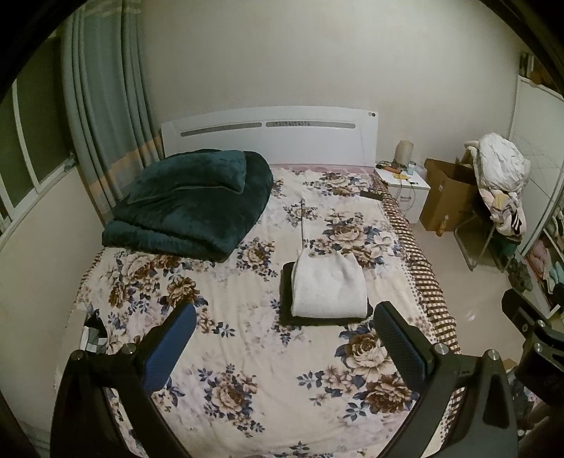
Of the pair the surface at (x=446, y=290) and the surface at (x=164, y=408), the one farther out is the surface at (x=446, y=290).
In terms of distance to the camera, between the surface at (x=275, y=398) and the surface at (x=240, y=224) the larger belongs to the surface at (x=240, y=224).
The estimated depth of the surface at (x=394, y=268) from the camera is 813 mm.
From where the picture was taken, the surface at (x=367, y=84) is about 1190 mm away.
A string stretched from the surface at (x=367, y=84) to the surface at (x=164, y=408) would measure 2041 mm.
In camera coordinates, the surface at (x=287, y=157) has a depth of 1567 mm.
